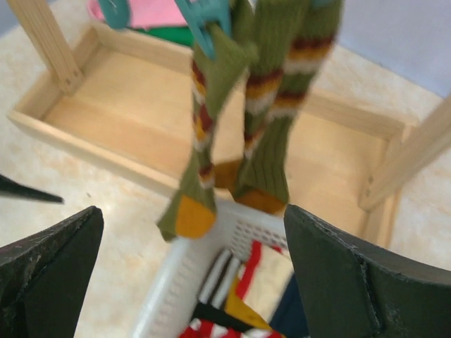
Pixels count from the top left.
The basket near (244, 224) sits 201mm from the gripper's fingertips.
